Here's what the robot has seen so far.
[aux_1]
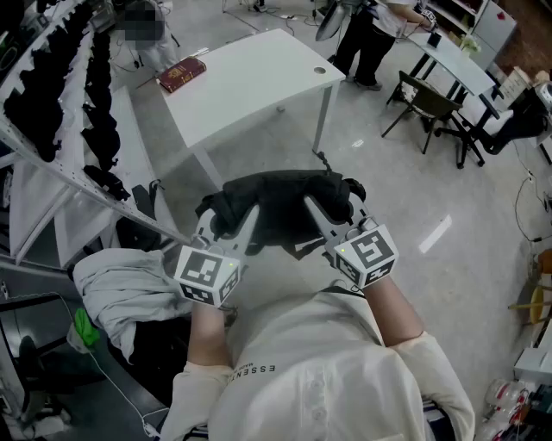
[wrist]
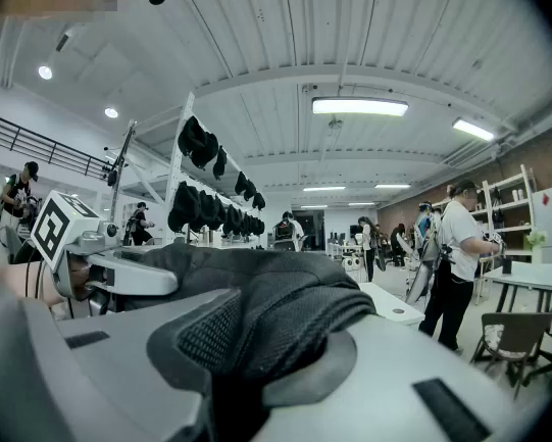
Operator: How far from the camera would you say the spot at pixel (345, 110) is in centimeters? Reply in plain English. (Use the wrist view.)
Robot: About 147.8 centimetres.
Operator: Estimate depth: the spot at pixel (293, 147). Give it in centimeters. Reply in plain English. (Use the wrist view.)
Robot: I'd say 292.5 centimetres.
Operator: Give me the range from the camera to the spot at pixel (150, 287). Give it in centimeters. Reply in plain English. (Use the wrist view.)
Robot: Approximately 10.7 centimetres.
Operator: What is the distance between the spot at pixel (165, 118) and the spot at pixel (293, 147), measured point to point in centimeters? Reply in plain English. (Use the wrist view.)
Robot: My estimate is 258.6 centimetres.
